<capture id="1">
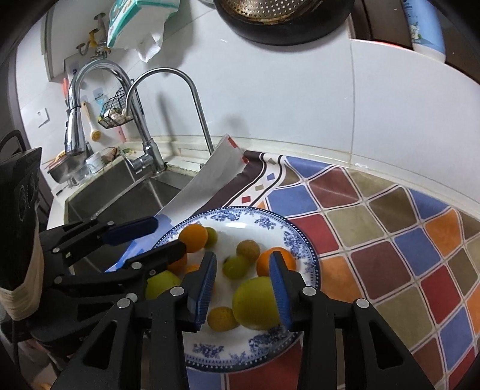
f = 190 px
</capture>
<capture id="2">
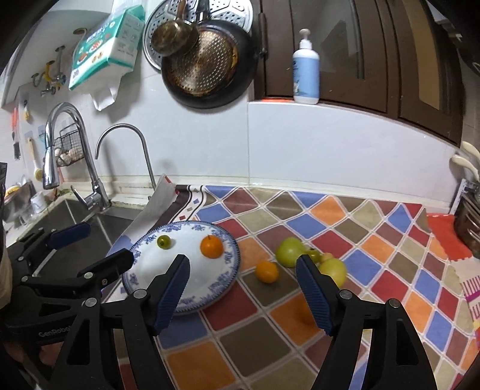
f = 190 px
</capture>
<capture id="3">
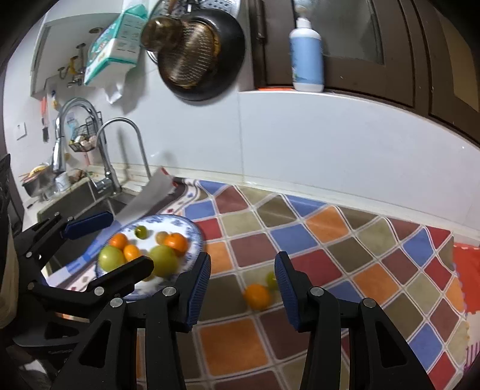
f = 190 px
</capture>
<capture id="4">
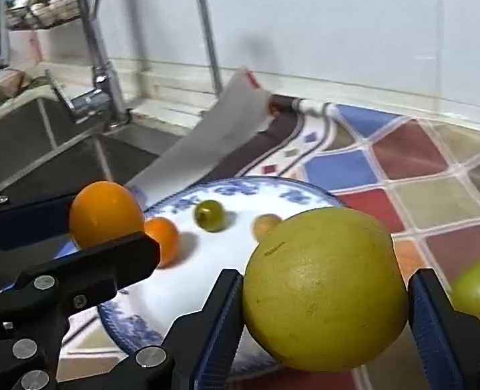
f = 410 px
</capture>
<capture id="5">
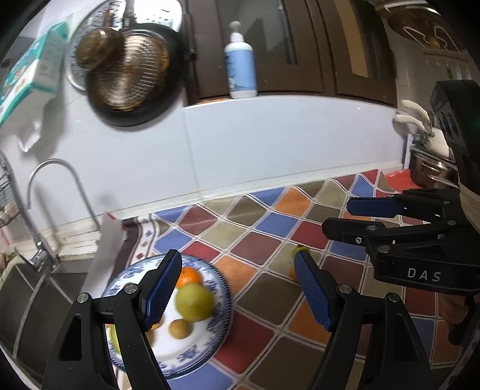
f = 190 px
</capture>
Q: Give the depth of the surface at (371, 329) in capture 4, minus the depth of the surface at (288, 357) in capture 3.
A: -5.3 cm
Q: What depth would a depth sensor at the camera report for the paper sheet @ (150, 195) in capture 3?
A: 42.8 cm
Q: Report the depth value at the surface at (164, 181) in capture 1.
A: 46.0 cm
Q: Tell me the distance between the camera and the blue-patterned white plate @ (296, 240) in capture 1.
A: 21.2 cm
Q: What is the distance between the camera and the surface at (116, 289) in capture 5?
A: 23.5 cm
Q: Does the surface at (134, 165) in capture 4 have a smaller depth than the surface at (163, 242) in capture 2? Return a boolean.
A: false
